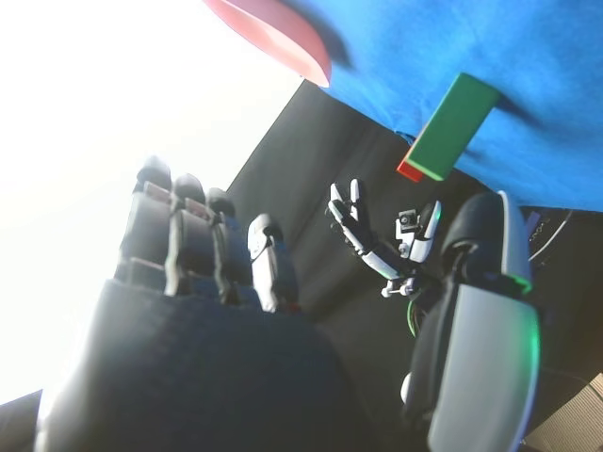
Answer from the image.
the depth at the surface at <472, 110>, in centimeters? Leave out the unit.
18.1
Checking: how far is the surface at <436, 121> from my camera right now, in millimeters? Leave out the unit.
187
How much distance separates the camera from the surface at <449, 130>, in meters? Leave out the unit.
0.188
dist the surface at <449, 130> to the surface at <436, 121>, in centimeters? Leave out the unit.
1.0
